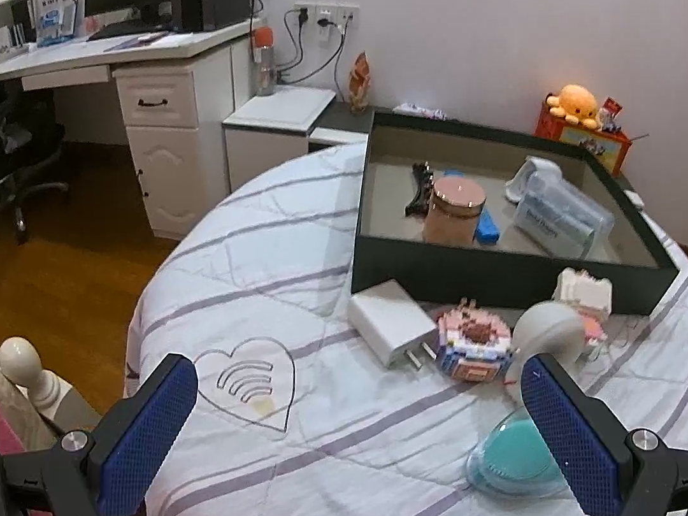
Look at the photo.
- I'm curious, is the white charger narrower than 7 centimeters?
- yes
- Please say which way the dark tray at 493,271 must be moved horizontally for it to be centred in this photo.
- left
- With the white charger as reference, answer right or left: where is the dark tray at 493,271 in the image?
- right
